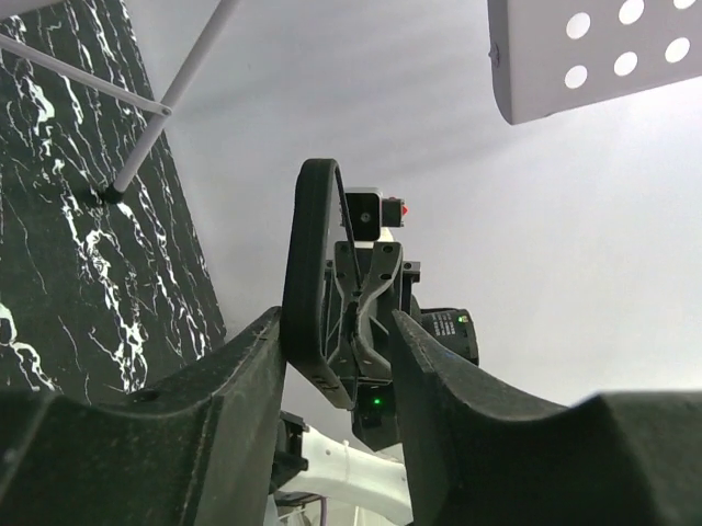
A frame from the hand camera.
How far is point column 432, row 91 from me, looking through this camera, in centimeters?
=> About 64.5 cm from the camera.
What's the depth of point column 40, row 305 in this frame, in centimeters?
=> It's about 36.0 cm away.
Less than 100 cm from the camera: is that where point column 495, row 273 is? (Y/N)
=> Y
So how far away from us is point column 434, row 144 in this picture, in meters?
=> About 0.660 m.
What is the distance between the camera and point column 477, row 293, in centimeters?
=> I'd say 71.5 cm.
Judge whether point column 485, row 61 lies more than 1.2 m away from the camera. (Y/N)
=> N
